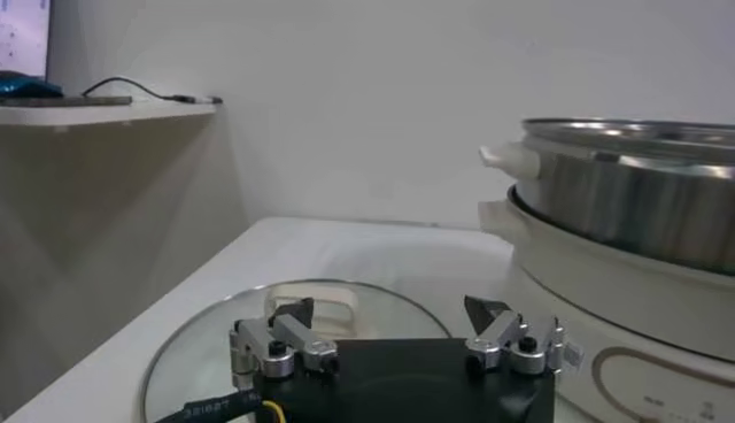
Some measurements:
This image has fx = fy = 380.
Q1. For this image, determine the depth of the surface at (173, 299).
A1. about 448 mm

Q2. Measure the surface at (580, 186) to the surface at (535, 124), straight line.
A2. about 81 mm

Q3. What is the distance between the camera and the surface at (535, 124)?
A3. about 325 mm

